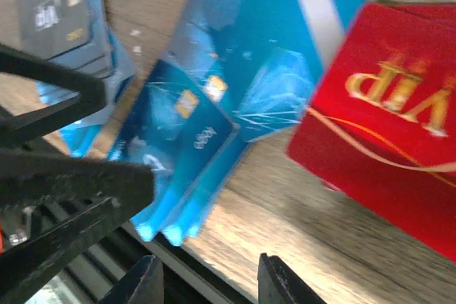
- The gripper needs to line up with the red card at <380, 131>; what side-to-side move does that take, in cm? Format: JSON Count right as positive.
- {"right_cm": 5.1}
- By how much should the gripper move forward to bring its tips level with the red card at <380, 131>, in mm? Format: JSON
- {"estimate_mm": 19}
